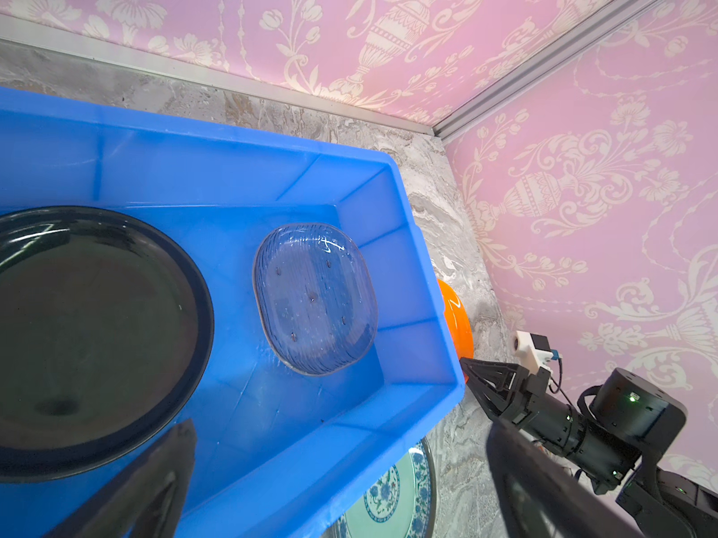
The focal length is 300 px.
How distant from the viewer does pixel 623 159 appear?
1.740ft

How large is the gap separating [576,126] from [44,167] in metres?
0.718

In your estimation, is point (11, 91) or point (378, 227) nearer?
point (11, 91)

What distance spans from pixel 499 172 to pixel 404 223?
0.447m

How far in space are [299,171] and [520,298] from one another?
586 millimetres

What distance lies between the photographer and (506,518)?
0.087m

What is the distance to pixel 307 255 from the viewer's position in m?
0.323

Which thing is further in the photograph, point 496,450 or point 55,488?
point 55,488

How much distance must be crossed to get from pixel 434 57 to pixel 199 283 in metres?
0.457

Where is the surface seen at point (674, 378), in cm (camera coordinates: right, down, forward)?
(52.4, 17.1, 53.9)

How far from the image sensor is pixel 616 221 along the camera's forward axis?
21.67 inches

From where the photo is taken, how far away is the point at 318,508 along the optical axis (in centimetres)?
17.6

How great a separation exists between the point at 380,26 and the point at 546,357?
49.1 cm

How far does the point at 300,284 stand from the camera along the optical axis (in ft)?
1.018

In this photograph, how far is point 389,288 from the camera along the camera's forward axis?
0.339 meters

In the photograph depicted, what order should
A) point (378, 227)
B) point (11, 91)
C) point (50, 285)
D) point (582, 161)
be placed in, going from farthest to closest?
point (582, 161) → point (378, 227) → point (50, 285) → point (11, 91)

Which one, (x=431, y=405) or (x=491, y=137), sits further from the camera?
(x=491, y=137)

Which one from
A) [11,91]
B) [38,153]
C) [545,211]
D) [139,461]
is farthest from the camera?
[545,211]

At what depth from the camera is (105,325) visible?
18.7 cm

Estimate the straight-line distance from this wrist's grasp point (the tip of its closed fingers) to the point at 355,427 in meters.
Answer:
0.190

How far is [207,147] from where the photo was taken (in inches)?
7.55

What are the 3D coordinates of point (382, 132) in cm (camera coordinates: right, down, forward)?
(3.8, -21.7, 51.2)

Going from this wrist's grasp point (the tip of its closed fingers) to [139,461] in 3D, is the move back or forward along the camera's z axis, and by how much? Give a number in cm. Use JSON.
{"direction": "back", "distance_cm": 2.2}

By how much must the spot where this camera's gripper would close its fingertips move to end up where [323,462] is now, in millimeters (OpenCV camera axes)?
(-20, 84, 129)

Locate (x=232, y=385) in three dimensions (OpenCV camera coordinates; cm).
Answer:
(-10.4, 9.0, 24.4)

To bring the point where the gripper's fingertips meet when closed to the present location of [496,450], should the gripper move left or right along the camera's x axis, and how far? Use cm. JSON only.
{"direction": "right", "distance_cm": 4.7}

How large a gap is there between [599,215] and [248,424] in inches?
25.27
